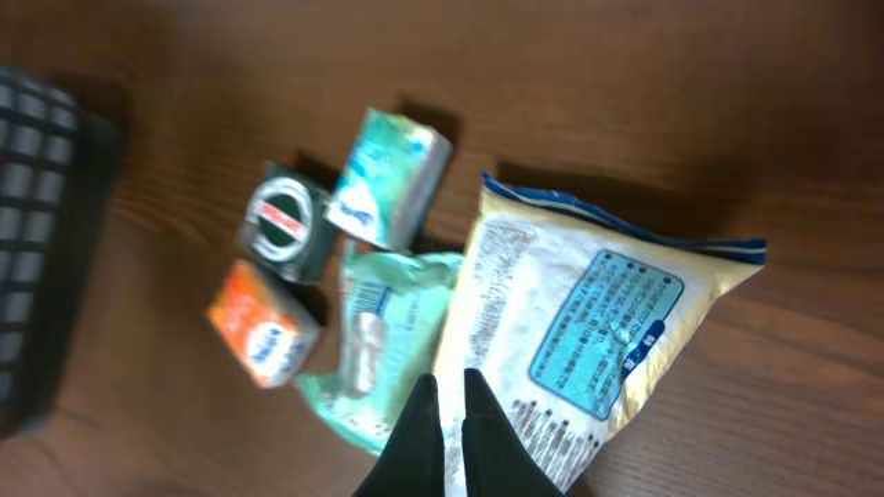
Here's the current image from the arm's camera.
Set the gripper width for the package at <384, 188>: how wide is it?
(A) 3.5 in (B) 2.1 in
=> B
What's the depth of the package at <384, 188> in this frame?
(A) 9.8 in (B) 17.8 in (C) 5.4 in (D) 32.1 in
=> A
